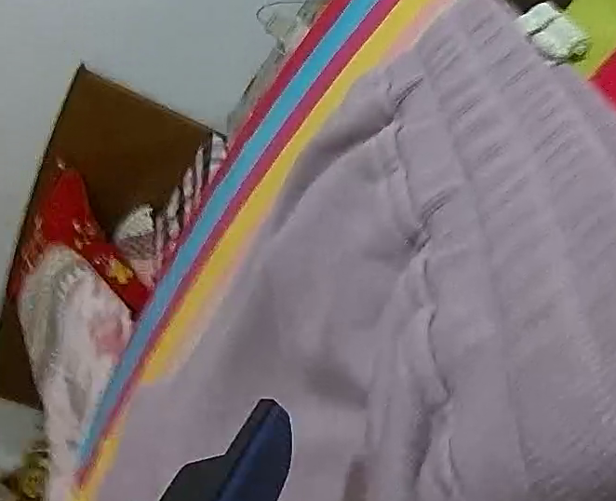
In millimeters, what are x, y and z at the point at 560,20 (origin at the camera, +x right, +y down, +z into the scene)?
(89, -87, 187)

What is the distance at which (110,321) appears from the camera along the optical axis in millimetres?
1385

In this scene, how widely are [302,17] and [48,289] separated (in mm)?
991

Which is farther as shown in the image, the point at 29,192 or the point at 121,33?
the point at 29,192

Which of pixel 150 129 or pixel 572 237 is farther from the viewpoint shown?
pixel 150 129

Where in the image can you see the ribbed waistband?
[546,246]

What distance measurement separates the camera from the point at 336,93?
371mm

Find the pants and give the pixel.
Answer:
[360, 395]

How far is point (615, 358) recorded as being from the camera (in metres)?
0.08

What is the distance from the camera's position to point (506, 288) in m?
0.10

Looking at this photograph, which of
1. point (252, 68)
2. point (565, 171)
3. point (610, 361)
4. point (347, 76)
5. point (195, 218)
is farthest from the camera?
point (252, 68)

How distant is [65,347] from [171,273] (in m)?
1.09

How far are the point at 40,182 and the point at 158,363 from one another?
4.740 ft

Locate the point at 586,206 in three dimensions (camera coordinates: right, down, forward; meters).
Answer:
(0.050, -0.008, 0.095)

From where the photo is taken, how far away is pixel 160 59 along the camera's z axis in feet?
5.21

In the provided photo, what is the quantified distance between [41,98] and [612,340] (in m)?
1.82

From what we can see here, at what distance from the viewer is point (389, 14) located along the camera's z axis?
355 millimetres

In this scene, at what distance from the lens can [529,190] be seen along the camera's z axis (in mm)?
107

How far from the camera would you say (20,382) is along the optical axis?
218.6 centimetres
